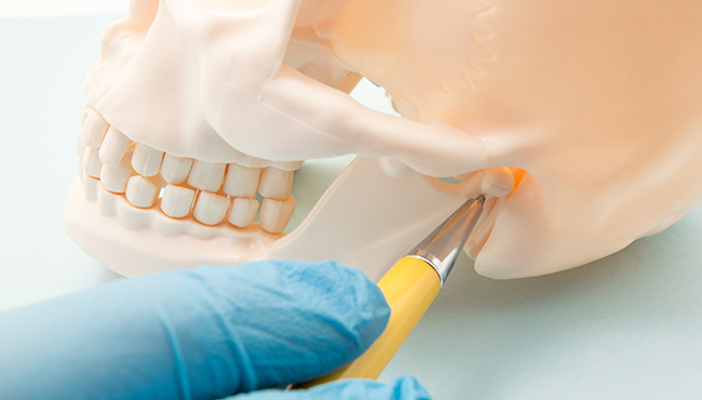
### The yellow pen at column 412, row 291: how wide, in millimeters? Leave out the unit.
12

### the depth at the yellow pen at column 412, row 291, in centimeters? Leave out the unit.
22.6

